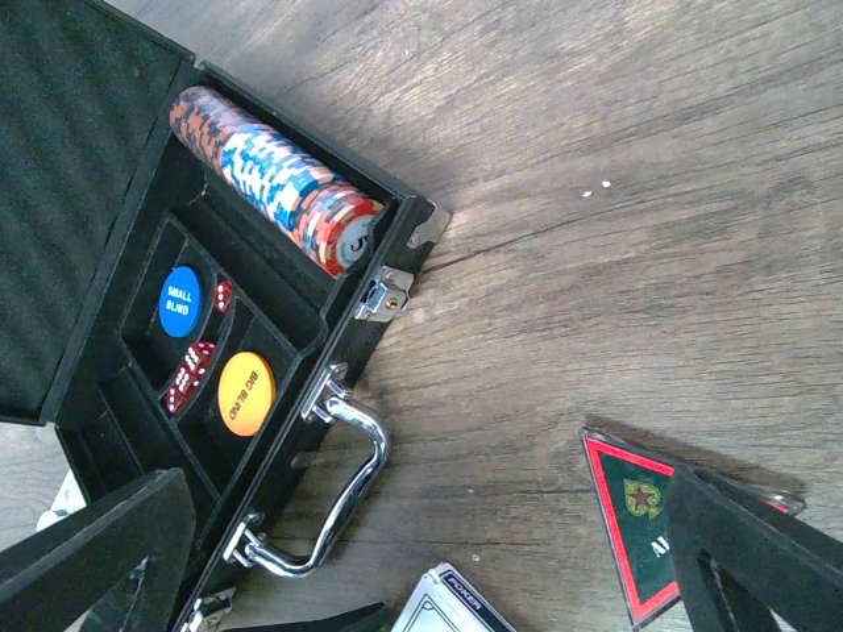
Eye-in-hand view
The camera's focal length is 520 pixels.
Operator: Is the claim 'the blue disc is nearer the camera than the red-black triangle' false?
(a) no
(b) yes
Robot: b
Operator: After rotating the image a quarter turn to the right, would the blue disc sit below or above the red-black triangle?
(a) below
(b) above
Robot: b
Operator: Would pulling the red-black triangle toward the case handle mean dragging it to the left in the image?
(a) yes
(b) no
Robot: a
Operator: Viewing this image upside down (turned, not mirrored), which side of the case handle is the blue disc on, right or left?
(a) left
(b) right
Robot: b
Operator: To make the blue disc as far from the camera as the red-black triangle, which way would the blue disc need to move, toward the camera or away from the camera?
(a) toward the camera
(b) away from the camera
Robot: a
